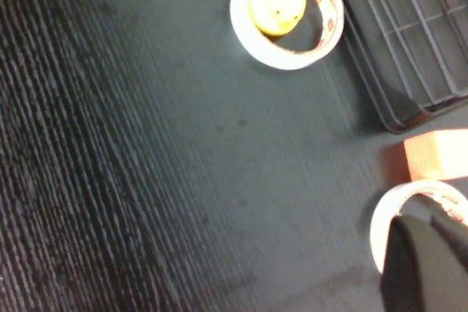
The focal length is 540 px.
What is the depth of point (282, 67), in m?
0.428
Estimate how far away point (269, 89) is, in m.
0.423
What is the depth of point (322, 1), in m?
0.455
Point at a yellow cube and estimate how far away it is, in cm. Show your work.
Location: (440, 154)
Edge pixels: (436, 130), (445, 179)
Size in the image = √((445 − 436)² + (179 − 130)²) = 50 px
Physical size ≈ 3.8 cm
Depth = focal length × physical size ÷ size in the image = 540 × 3.8 ÷ 50 = 41.0 cm
